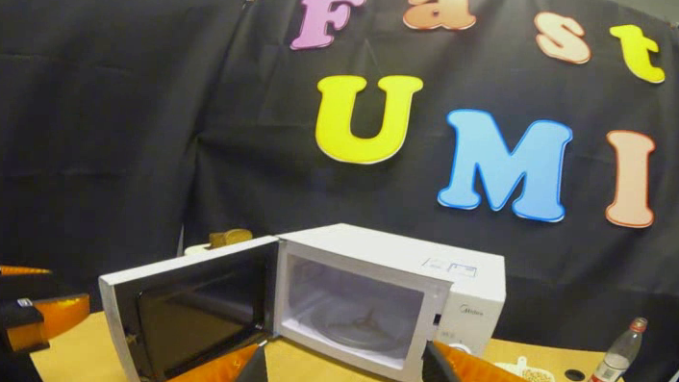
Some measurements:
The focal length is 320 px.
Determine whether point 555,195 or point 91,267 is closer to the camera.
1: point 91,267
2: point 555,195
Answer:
2: point 555,195
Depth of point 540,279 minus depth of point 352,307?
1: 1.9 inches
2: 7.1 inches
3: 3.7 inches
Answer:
3: 3.7 inches
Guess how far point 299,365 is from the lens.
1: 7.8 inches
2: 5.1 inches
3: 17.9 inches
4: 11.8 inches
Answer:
3: 17.9 inches
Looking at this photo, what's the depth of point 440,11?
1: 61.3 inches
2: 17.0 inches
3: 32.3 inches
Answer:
3: 32.3 inches
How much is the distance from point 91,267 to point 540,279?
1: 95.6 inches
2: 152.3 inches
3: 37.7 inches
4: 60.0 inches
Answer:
4: 60.0 inches
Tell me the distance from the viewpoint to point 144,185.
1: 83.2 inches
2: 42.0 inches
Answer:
2: 42.0 inches
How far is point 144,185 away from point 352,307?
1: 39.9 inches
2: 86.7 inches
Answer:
1: 39.9 inches
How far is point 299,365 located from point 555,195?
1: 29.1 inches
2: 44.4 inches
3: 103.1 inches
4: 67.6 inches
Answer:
1: 29.1 inches
